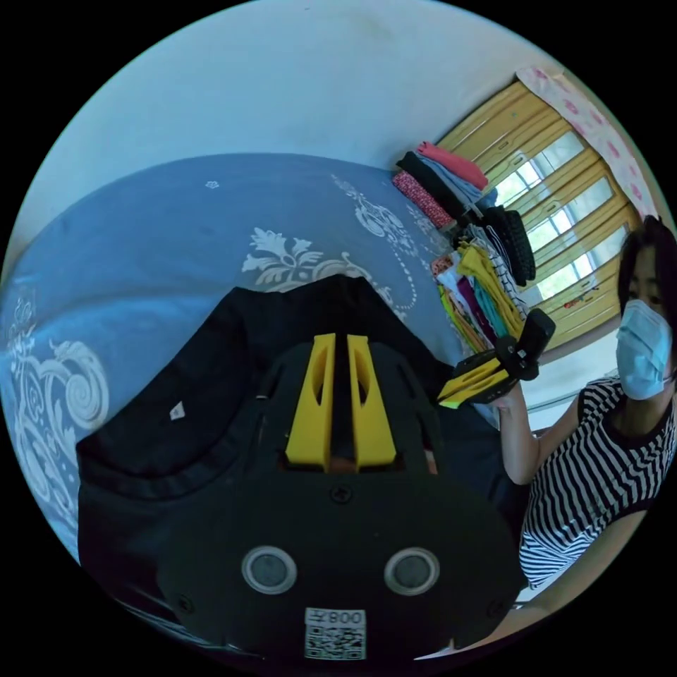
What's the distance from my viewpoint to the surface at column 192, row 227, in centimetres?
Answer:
It's roughly 20cm from the lens.
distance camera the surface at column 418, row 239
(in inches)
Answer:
The camera is 24in from the surface at column 418, row 239.
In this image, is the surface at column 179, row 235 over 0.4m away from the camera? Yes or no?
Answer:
No.
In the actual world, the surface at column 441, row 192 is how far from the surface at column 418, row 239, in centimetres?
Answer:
Estimated: 47cm.
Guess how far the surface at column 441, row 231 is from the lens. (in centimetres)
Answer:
It's 86cm away.
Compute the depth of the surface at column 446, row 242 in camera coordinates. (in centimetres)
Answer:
That's 84cm.
